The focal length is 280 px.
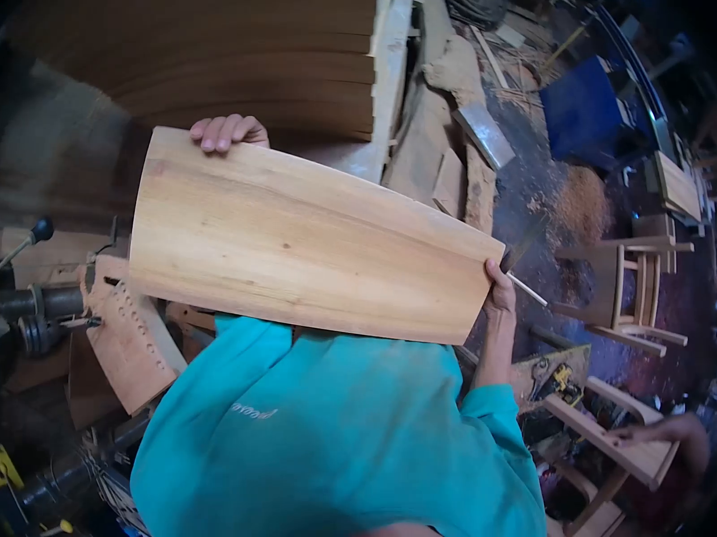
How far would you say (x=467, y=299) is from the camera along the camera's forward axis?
428mm

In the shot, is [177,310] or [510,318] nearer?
[510,318]

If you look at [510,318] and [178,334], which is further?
[178,334]

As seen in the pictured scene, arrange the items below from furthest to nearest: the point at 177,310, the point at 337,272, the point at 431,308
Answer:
the point at 177,310 > the point at 431,308 > the point at 337,272

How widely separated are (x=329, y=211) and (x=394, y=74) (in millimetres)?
442

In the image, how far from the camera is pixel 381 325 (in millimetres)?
388

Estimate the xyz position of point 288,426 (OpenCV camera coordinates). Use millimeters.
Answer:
(-57, 133, 200)

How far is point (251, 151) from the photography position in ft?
0.845

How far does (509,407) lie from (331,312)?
350 mm

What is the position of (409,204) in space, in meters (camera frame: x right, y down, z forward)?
(0.066, -0.082, 0.344)

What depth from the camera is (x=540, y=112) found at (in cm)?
128.4

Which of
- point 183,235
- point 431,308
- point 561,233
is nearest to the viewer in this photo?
point 183,235

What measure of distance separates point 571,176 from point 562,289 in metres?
0.699

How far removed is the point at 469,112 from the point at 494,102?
671 mm

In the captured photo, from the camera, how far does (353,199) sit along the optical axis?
1.037 feet

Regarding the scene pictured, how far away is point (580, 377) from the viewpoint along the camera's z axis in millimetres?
848

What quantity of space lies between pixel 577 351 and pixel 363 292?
1.083m

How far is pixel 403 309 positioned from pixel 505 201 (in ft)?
4.251

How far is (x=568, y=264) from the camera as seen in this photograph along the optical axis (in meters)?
1.310

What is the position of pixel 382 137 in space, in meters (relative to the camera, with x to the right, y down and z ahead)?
(0.052, -0.269, 0.522)

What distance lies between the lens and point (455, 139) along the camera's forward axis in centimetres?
114.4

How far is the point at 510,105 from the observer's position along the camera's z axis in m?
1.318

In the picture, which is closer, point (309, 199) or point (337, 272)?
point (309, 199)
